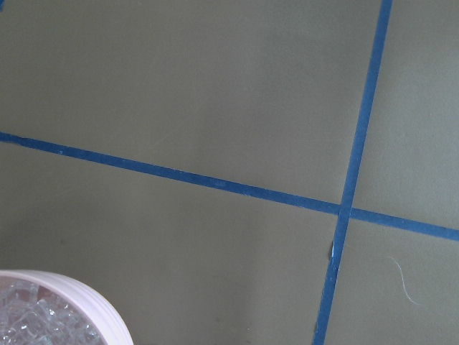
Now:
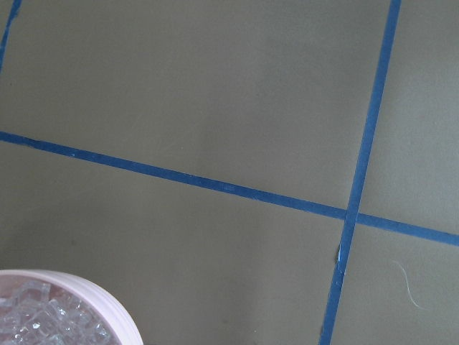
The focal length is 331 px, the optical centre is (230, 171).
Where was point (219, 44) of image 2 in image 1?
[209, 36]
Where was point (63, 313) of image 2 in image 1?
[52, 313]
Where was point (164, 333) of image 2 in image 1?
[156, 332]
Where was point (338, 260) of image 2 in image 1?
[332, 256]
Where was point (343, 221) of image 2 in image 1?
[336, 216]
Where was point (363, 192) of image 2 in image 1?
[357, 187]
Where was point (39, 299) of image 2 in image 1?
[27, 299]
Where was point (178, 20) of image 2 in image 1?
[166, 12]
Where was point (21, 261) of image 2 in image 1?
[10, 261]
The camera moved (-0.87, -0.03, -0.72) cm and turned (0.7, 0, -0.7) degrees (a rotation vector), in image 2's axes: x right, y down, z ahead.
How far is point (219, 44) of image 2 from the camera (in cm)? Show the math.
In image 1: (209, 36)
Lens distortion: small
Corrected for the turn = (209, 36) rotated by (-0.7, 0, 0.7) degrees = (211, 40)
Shift in x = 211 - 219 = -8 px, too small to triangulate
Depth by eye ≈ 34.5 cm
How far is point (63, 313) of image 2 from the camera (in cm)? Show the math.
In image 1: (52, 313)
Lens distortion: small
Corrected for the turn = (52, 313) rotated by (-0.7, 0, 0.7) degrees = (49, 316)
Shift in x = 49 - 63 = -14 px
Pixels from centre = 49 - 230 = -181 px
Depth = (focal length · move right - pixels from centre · move ahead) / shift = (331 · (-0.87) - (-181) · (-0.72)) / (-14) = (-287.97 - 130.32) / (-14) = -418.29 / (-14) = 29.9 cm
